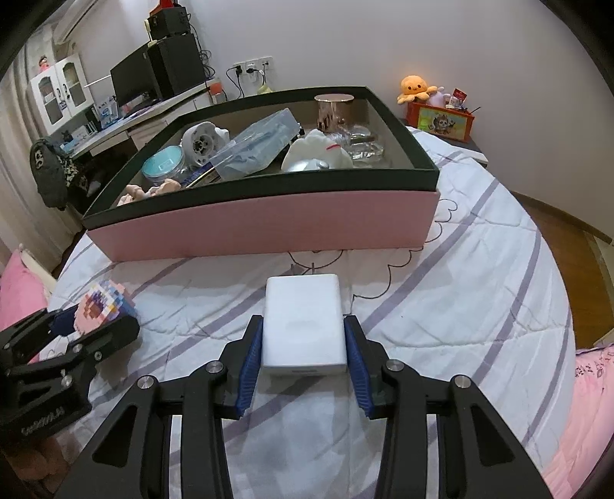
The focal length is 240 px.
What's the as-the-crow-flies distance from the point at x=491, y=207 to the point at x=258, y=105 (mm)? Roughly 306 millimetres
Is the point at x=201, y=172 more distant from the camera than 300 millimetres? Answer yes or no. No
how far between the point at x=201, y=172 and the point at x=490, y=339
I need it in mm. Roughly 276 millimetres
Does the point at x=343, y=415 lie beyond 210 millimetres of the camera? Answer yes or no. No
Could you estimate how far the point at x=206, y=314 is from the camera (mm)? Roughly 138 millimetres
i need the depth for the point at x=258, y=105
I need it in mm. Roughly 270 millimetres
